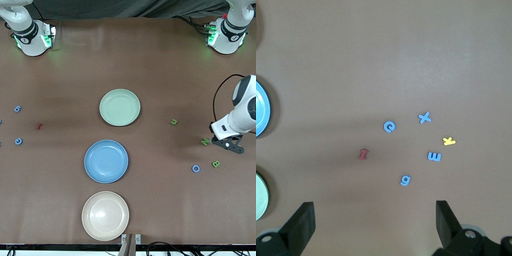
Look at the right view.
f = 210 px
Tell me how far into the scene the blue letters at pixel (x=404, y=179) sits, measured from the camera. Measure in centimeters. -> Approx. 62.7 centimeters.
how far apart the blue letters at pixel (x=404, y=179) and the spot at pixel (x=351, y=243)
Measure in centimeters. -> Approx. 29.0 centimeters.
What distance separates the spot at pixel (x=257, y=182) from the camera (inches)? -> Approx. 25.2 inches.
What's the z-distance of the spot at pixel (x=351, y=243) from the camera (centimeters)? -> Approx. 68.0 centimeters.
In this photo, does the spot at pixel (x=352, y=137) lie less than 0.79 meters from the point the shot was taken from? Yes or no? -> Yes.
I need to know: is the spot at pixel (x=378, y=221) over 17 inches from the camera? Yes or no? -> Yes.
